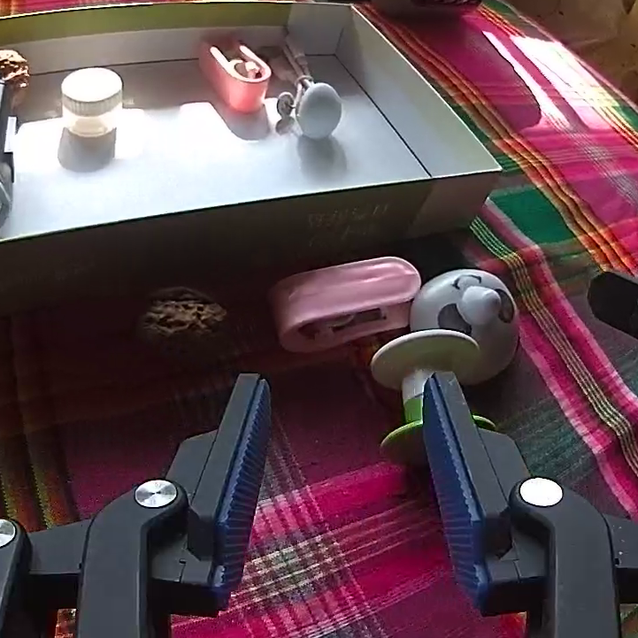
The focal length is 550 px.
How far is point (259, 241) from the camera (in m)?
0.180
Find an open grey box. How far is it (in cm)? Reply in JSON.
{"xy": [167, 259], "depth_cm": 16.6}
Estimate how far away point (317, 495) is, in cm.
14.5
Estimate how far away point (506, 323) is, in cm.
18.6
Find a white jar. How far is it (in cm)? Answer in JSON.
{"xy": [91, 100], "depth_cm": 20.3}
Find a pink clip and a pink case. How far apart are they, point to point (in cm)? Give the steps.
Pink clip: at (238, 73), depth ≈ 25.8 cm
Pink case: at (344, 299), depth ≈ 16.7 cm
Gap in the image plane ≈ 11.5 cm
Depth gap = 25.8 − 16.7 = 9.1 cm
Straight-line distance = √(gap in the image plane² + depth gap²) = √(11.5² + 9.1²) = 14.7 cm
